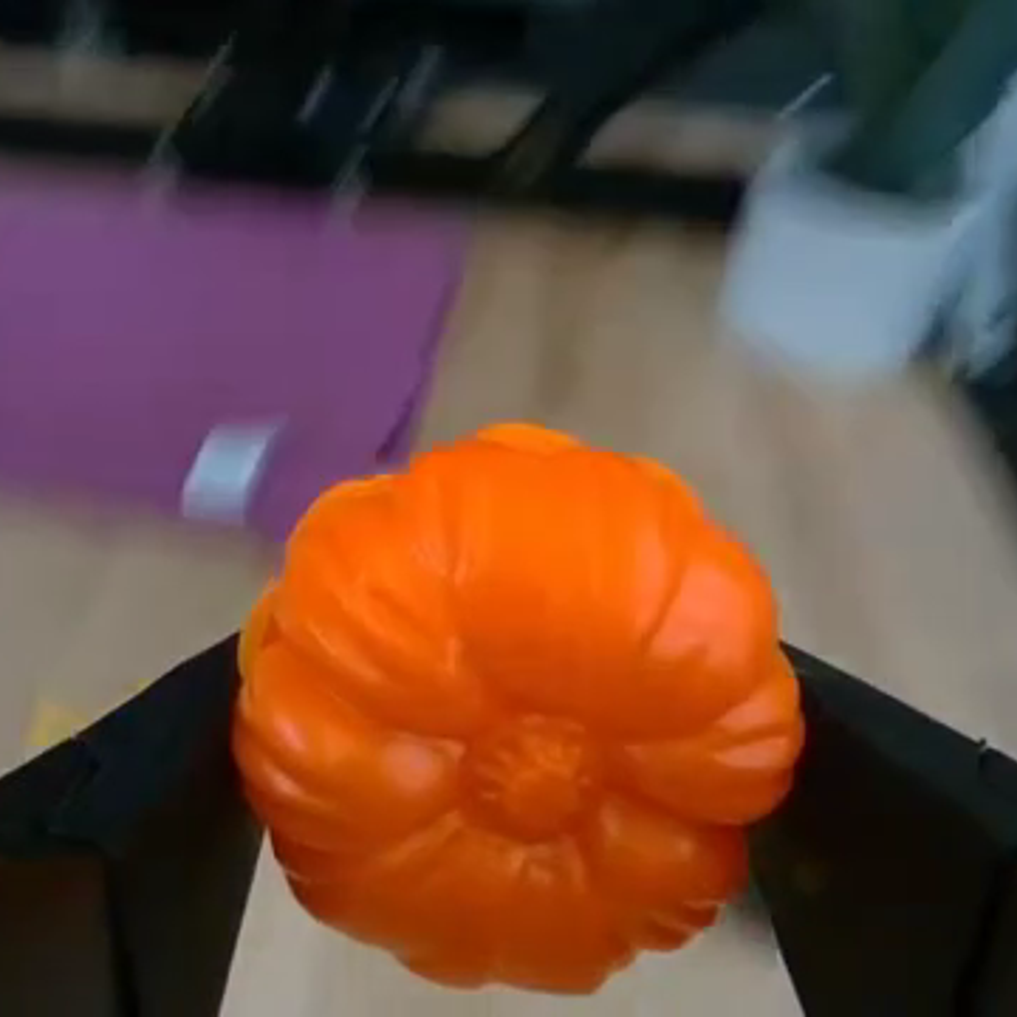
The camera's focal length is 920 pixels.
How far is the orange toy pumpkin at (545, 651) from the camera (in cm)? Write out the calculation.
Real span ≈ 5.0 cm
Edge pixels: (396, 950), (640, 462)
Span in pixels = √((640 - 396)² + (950 - 462)²) = 546 px
Distance from the camera = focal length × real span / span in pixels = 920 × 5.0 / 546 = 8.4 cm
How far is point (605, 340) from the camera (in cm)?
43.3
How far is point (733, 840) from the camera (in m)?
0.083
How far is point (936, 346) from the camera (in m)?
0.427
